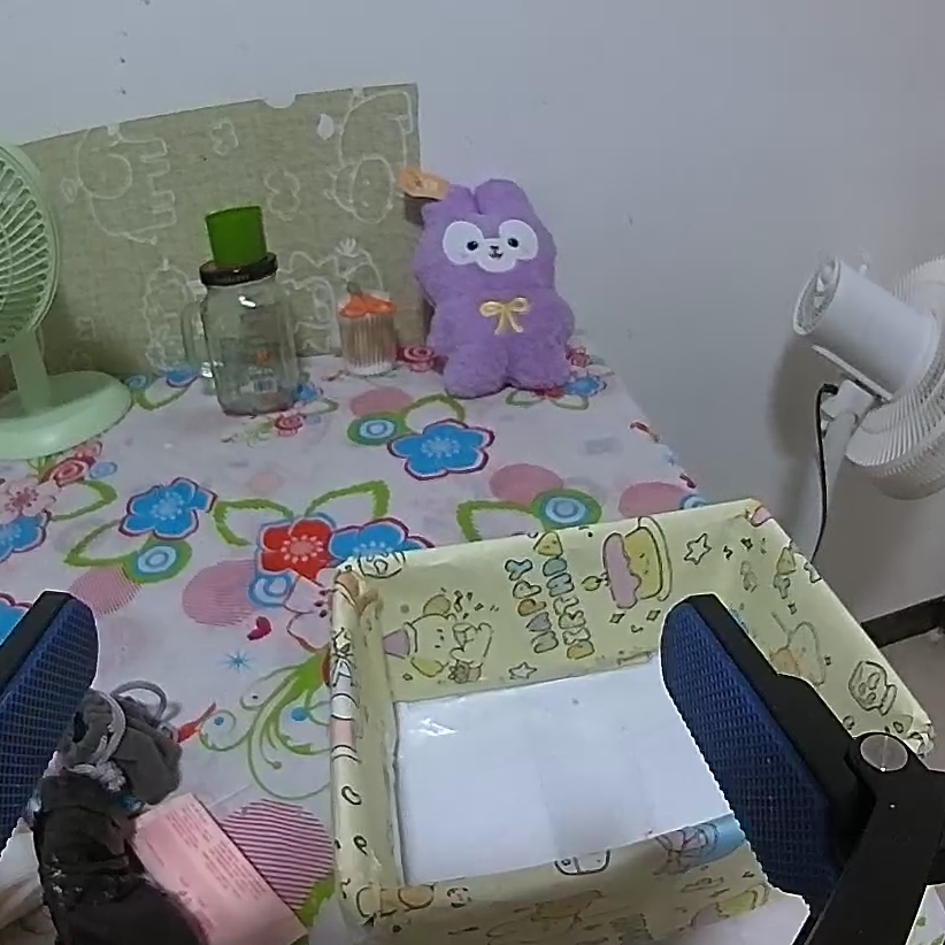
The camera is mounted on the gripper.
<question>If I tell a helper to swap the purple plush rabbit with the white fan, in which direction would they carry the purple plush rabbit across the image, left or right?</question>
<answer>Right</answer>
<question>An arrow in the image starts at the white fan and ends at the purple plush rabbit. Ignoring vertical movement, which way does it point, right or left?</question>
<answer>Left</answer>
